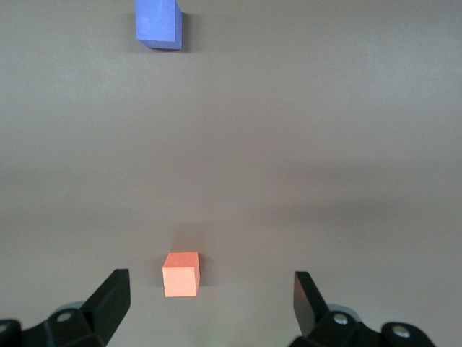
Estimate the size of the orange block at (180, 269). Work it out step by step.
Physical size ≈ 7.9 cm
Endpoints: (180, 253), (182, 296)
Size in pixels = √((182 − 180)² + (296 − 253)²) = 43 px
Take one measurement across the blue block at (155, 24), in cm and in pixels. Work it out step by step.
Physical size ≈ 6.9 cm
Endpoints: (136, 24), (181, 24)
Size in pixels = 181 − 136 = 45 px
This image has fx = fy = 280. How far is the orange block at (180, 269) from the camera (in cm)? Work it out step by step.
Depth = focal length × physical size / size in pixels = 280 × 7.9 / 43 = 51.4 cm
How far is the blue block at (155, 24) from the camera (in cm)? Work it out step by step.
Depth = focal length × physical size / size in pixels = 280 × 6.9 / 45 = 42.9 cm
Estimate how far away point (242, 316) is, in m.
0.607
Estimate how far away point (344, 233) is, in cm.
56.4
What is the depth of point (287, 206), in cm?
54.8
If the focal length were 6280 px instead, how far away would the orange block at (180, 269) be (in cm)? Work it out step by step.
Depth = focal length × physical size / size in pixels = 6280 × 7.9 / 43 = 1153.8 cm
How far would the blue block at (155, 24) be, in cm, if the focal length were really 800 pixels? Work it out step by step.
Depth = focal length × physical size / size in pixels = 800 × 6.9 / 45 = 122.7 cm
